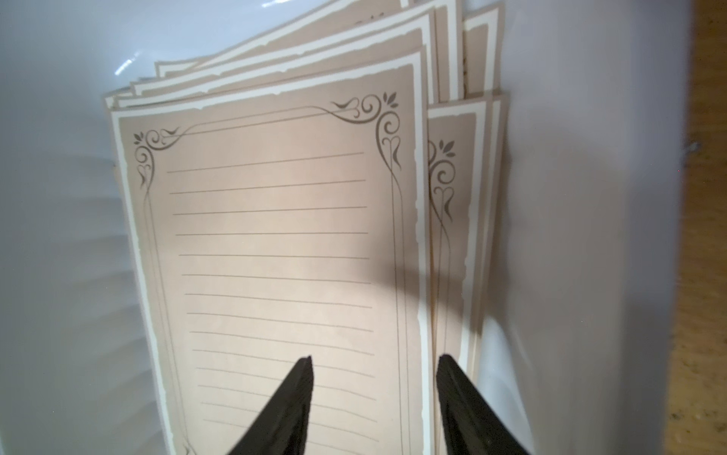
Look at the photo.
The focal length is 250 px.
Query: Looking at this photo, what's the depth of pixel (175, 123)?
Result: 14.1 cm
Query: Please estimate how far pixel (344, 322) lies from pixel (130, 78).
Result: 16.9 cm
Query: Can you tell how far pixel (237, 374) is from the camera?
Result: 15.9 cm
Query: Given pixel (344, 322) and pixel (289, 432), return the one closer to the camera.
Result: pixel (289, 432)
